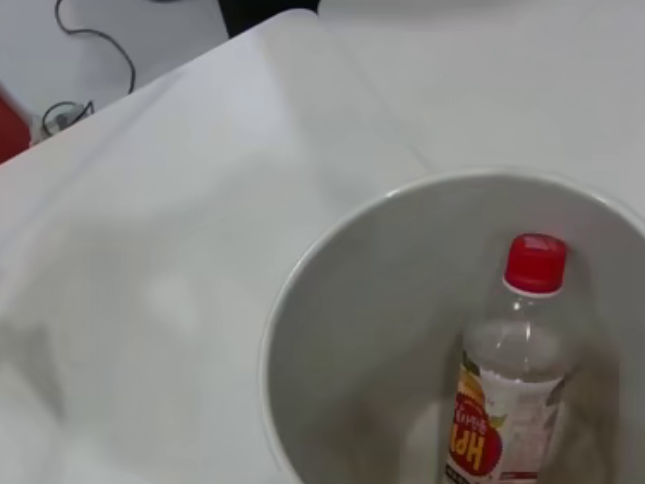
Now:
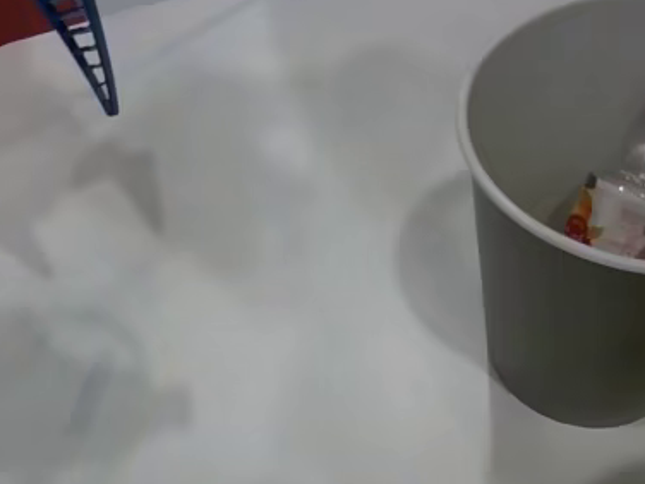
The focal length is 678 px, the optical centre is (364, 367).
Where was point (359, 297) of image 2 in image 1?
[266, 465]
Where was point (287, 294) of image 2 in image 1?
[195, 472]
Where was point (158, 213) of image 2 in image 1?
[59, 397]
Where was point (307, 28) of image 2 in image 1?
[182, 151]
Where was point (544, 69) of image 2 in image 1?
[373, 266]
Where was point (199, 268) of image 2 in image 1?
[106, 455]
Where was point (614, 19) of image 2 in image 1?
[433, 206]
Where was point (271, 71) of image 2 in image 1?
[152, 209]
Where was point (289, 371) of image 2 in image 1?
out of view
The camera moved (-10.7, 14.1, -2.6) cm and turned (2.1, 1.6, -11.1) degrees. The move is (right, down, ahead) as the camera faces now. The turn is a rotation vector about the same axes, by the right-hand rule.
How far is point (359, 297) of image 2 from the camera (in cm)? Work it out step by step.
Same point in image 1: (266, 465)
Lens distortion: small
With the camera's turn undone = (266, 465) rotated by (-2.1, -1.6, 11.1) degrees = (226, 468)
Shift in y = 468 - 297 = 171 px
Pixels from centre = 468 - 367 = 101 px
Depth = (focal length * move down - pixels from centre * move ahead) / shift = (678 * 14.1 - 101 * (-2.6)) / 171 = (9559.8 - (-262.6)) / 171 = 9822.4 / 171 = 57.4 cm
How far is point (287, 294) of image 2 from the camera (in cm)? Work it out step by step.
Same point in image 1: (195, 472)
Lens distortion: small
With the camera's turn undone = (195, 472) rotated by (-2.1, -1.6, 11.1) degrees = (154, 461)
Shift in y = 461 - 294 = 167 px
Pixels from centre = 461 - 367 = 94 px
Depth = (focal length * move down - pixels from centre * move ahead) / shift = (678 * 14.1 - 94 * (-2.6)) / 167 = (9559.8 - (-244.4)) / 167 = 9804.2 / 167 = 58.7 cm
